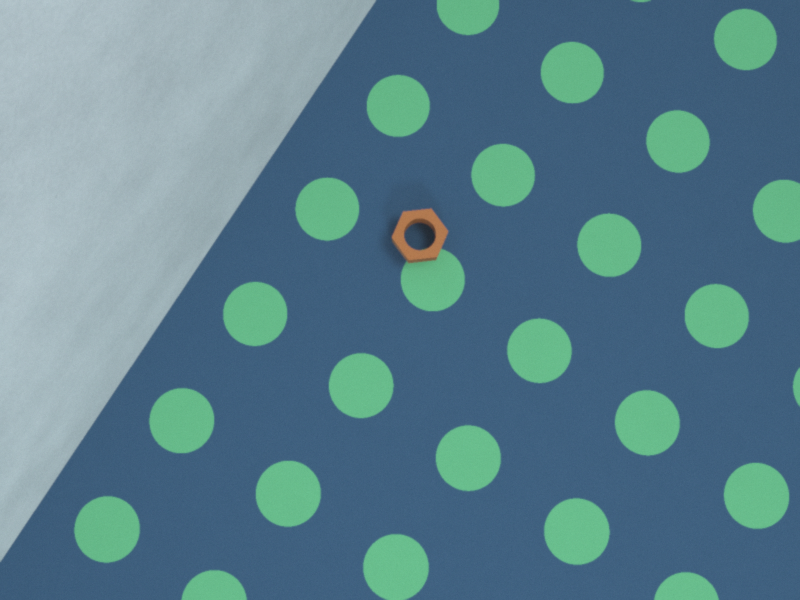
* **point-to-point distance the nut seen at [419, 218]–the spot at [251, 142]:** 0.049 m
* **the nut seen at [419, 218] range from camera:** 0.297 m
* **the spot at [307, 187] behind the spot at [138, 290] (depth):** 0.042 m
* **the spot at [101, 366] depth (from camera):** 0.272 m
* **the spot at [250, 128] observed depth:** 0.269 m
* **the spot at [251, 142] camera range:** 0.277 m
* **the spot at [138, 290] / the spot at [307, 187] distance:** 0.061 m
* **the spot at [262, 209] distance from lens:** 0.304 m
